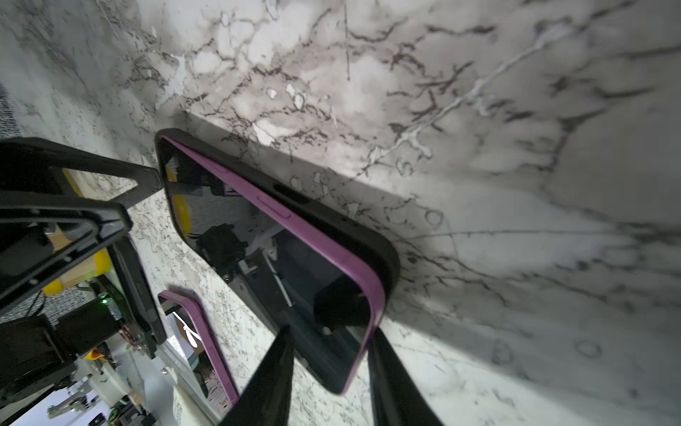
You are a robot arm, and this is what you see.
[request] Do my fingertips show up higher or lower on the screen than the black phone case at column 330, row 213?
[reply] lower
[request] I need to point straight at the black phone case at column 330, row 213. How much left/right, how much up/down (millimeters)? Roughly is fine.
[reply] 1 right, 40 up
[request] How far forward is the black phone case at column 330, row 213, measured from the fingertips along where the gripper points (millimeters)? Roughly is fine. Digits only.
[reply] 25
